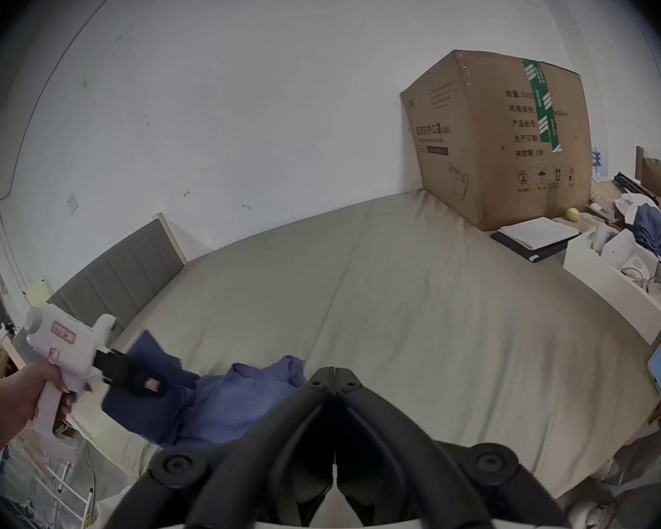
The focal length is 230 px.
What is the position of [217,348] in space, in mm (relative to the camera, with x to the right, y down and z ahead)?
(-256, 188, 450)

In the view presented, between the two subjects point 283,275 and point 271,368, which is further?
point 283,275

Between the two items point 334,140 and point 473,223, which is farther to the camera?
point 334,140

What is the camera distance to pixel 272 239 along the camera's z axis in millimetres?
1029

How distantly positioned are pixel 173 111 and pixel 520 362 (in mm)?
1662

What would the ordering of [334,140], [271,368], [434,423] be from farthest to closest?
[334,140], [271,368], [434,423]

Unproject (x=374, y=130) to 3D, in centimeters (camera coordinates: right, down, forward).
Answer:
(20.6, -64.2, 95.5)

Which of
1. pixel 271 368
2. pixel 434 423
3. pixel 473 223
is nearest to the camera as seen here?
pixel 434 423

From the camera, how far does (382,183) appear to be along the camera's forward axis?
1079 mm

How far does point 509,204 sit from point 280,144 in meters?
0.998

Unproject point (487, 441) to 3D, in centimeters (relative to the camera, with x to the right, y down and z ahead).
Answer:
(17.7, 19.5, 15.9)

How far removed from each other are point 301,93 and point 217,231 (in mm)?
891

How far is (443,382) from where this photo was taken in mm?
250

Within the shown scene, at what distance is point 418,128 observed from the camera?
83.5 centimetres

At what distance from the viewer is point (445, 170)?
2.303ft

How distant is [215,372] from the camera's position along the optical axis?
0.383 metres

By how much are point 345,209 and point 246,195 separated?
0.540 meters

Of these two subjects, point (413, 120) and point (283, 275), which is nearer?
point (283, 275)

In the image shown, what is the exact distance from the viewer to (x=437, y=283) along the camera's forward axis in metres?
0.423

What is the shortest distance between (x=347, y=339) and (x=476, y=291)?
257 mm

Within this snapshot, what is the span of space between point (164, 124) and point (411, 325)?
60.54 inches

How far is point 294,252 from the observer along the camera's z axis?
789mm

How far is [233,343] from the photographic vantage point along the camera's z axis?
17.75 inches
